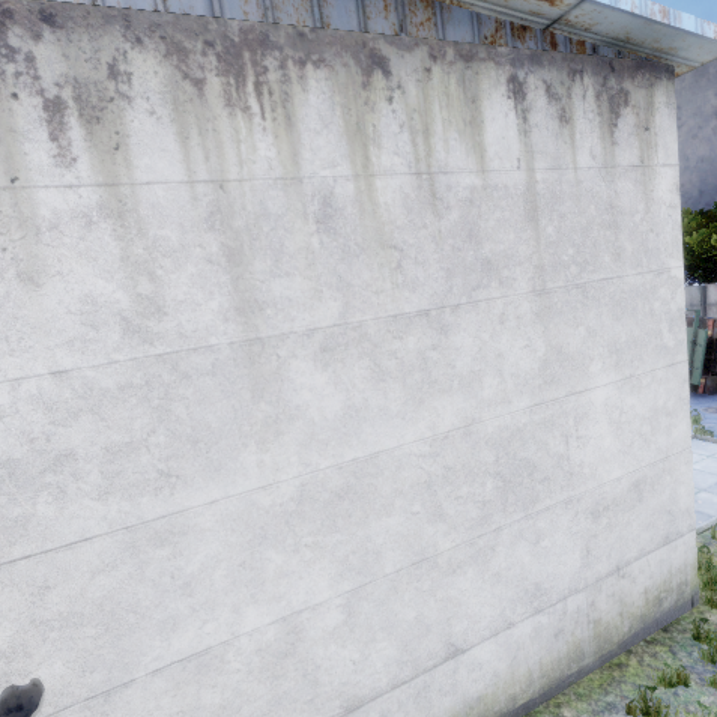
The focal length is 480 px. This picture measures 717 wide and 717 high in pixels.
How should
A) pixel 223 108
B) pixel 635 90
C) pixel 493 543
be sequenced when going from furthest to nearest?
pixel 635 90, pixel 493 543, pixel 223 108

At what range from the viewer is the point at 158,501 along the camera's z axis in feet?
13.6

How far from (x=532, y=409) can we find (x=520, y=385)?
363 millimetres

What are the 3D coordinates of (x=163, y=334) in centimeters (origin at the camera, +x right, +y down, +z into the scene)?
(-163, -20, 408)

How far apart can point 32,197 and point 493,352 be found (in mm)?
4506

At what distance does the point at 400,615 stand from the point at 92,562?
10.2 ft

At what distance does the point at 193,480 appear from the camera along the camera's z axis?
425cm

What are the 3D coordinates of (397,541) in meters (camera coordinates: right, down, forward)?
(0.43, 1.97, 5.12)

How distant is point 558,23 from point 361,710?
25.6 feet

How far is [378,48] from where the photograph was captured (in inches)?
185

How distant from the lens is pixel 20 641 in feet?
12.5

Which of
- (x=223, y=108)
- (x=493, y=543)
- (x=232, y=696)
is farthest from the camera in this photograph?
(x=493, y=543)

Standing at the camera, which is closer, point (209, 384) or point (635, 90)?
point (209, 384)

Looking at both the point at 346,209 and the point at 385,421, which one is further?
the point at 385,421

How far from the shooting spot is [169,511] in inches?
165

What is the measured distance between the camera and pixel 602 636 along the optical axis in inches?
257

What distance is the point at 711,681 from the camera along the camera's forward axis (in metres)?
5.94

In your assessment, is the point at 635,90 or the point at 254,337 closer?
the point at 254,337

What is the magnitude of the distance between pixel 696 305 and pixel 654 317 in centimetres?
1994

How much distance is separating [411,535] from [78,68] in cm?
512

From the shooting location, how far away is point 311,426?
4.65 m

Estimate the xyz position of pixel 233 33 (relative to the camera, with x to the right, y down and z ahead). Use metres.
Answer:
(-1.05, -2.75, 4.17)

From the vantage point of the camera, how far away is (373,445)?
4.93 m
